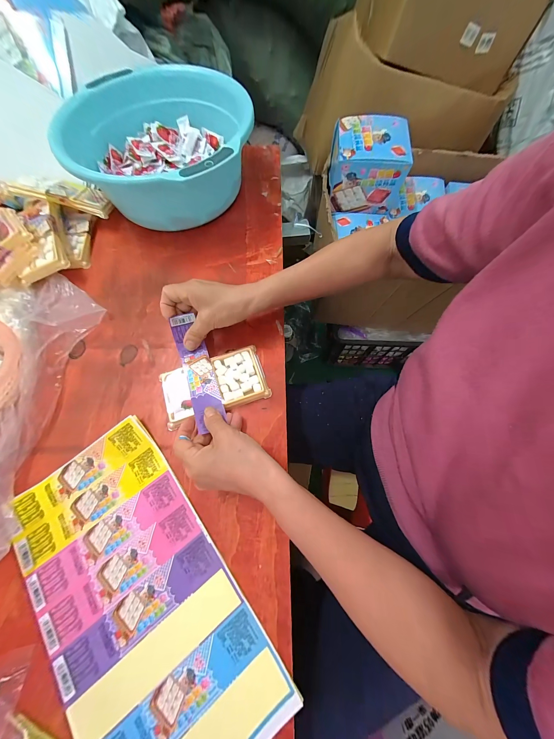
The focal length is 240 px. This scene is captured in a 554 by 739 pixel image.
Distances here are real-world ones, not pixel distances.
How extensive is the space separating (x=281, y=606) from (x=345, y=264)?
1.293ft

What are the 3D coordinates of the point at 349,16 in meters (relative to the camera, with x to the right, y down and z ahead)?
(0.168, -0.819, 0.555)

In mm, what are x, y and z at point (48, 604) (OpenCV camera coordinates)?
(-232, 238, 243)

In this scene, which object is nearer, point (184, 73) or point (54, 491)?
point (54, 491)

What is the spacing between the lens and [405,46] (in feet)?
1.886

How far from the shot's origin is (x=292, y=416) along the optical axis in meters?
0.377

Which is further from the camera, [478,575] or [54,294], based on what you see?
[54,294]

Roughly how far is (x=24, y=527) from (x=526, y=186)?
0.564 metres

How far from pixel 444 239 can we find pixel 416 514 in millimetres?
301

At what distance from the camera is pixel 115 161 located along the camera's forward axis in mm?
431

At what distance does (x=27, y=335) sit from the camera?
340 millimetres

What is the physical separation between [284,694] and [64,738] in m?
0.196

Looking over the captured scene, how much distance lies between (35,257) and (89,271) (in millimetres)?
65

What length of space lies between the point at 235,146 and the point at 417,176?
61.1 centimetres

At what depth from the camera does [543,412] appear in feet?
0.518

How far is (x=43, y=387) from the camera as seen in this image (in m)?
0.316

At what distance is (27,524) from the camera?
26.9 cm

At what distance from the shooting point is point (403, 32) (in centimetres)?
55.1

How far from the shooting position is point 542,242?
0.525 ft

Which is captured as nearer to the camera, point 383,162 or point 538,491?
point 538,491

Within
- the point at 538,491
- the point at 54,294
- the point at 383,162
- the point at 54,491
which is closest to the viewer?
the point at 538,491

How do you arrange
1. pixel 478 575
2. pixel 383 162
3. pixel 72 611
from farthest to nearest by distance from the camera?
pixel 383 162 → pixel 72 611 → pixel 478 575

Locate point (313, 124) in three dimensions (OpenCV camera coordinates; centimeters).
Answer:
(12.1, -80.9, 78.9)
